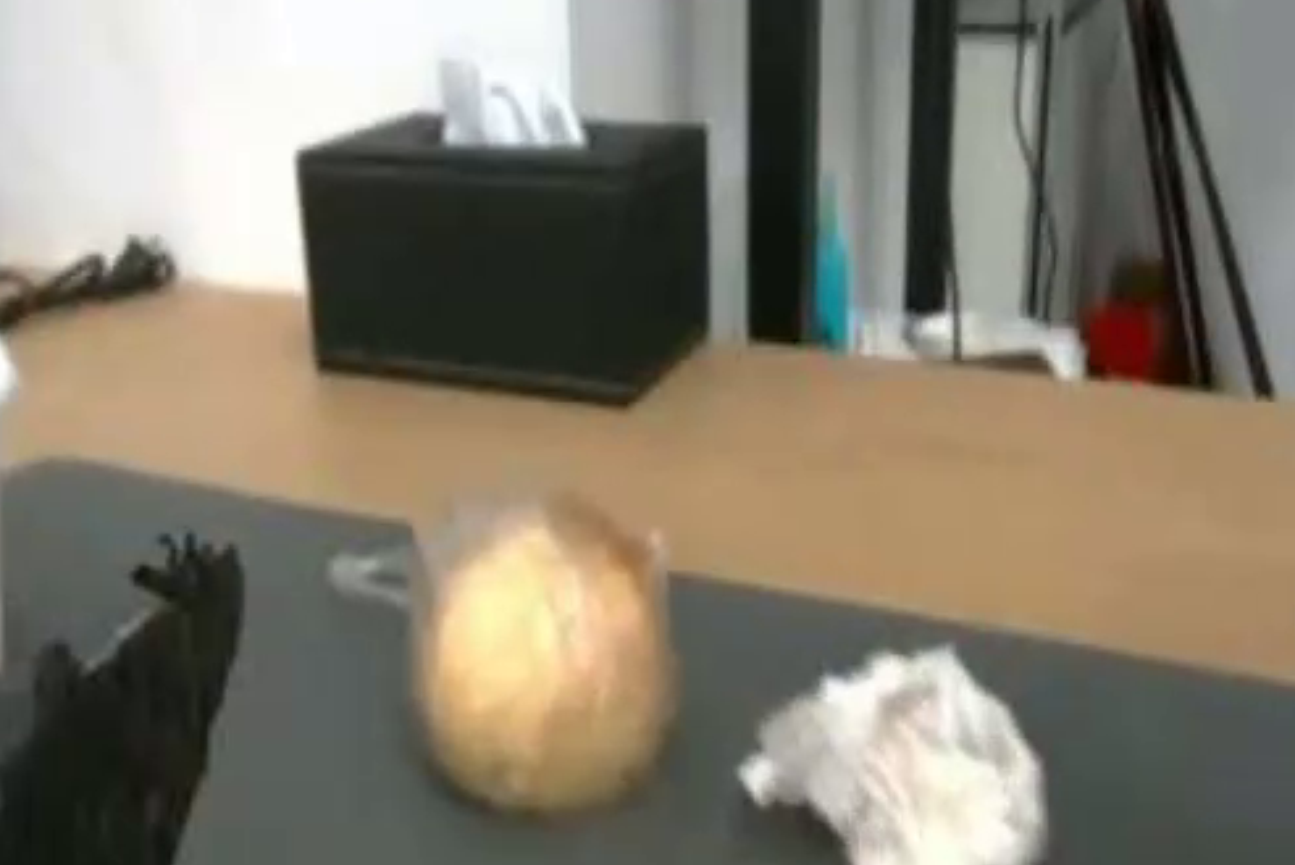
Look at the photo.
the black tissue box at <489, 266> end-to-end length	23 centimeters
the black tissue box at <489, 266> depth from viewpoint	68 centimeters
